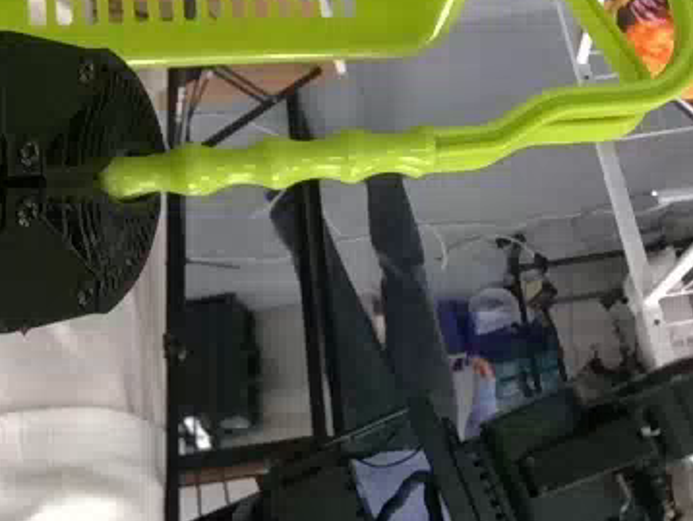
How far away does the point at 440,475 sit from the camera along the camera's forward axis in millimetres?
350

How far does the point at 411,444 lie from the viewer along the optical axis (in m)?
0.369

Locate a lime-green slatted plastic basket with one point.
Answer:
(264,49)

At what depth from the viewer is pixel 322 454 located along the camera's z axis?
36.8cm

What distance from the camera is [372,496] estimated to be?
374 mm

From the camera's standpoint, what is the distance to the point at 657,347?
679 millimetres

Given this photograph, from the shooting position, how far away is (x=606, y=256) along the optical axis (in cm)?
349.6

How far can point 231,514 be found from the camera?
387 mm

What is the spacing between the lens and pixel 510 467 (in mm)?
330
